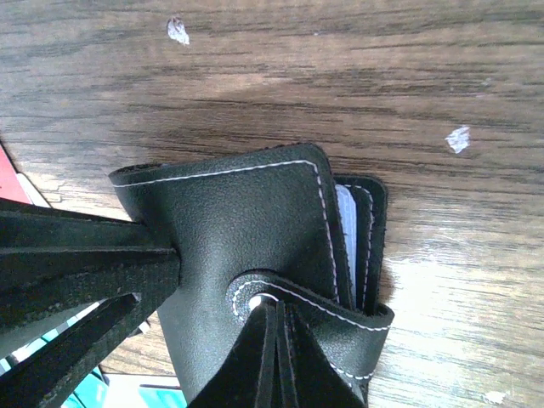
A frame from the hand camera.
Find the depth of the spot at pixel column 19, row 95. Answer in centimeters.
It's roughly 10.0 centimeters from the lens.
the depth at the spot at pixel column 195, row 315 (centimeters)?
That's 10.6 centimeters.
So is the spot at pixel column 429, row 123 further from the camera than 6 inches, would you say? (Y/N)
N.
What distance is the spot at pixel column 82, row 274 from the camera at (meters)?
The camera is 0.077 meters from the spot at pixel column 82, row 274.
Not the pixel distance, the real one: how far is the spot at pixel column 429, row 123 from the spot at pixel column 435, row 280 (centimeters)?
About 4.1 centimeters.
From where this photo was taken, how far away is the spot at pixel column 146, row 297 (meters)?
Somewhere near 0.096 meters.
